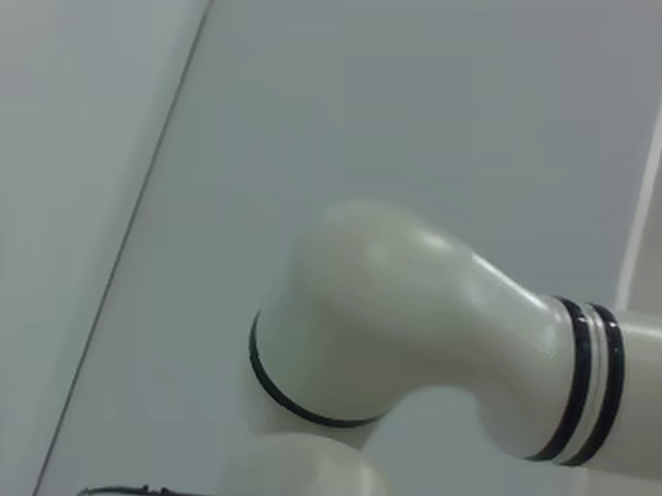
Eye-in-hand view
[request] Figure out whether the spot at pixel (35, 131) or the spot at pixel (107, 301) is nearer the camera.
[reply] the spot at pixel (35, 131)
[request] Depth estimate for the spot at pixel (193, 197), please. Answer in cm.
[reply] 100.5 centimetres
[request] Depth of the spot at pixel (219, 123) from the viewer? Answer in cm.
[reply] 102.9 centimetres
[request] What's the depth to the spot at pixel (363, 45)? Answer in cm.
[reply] 102.4 centimetres
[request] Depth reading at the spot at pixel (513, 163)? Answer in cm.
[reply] 94.0 centimetres
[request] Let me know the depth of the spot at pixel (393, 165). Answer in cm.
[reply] 96.7 centimetres
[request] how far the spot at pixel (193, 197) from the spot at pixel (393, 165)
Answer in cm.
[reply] 16.7 centimetres
